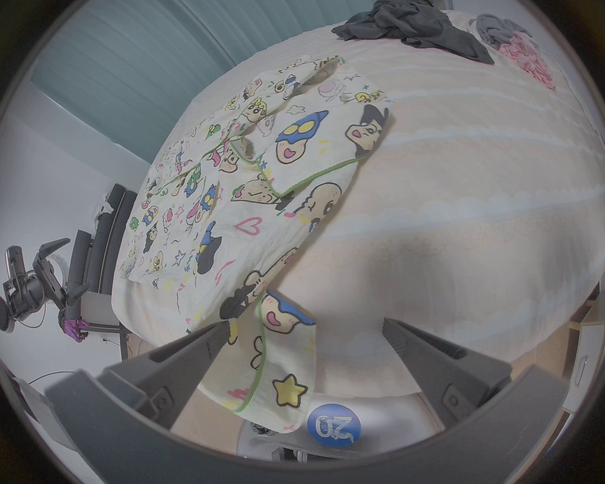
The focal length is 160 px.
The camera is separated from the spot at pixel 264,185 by 0.134 m.
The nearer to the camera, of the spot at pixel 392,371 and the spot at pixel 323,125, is the spot at pixel 392,371.
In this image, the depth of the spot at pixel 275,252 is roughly 0.099 m.
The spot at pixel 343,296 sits 0.098 m from the camera.
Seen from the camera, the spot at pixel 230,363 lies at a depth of 0.119 m.
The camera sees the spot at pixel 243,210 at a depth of 0.126 m.
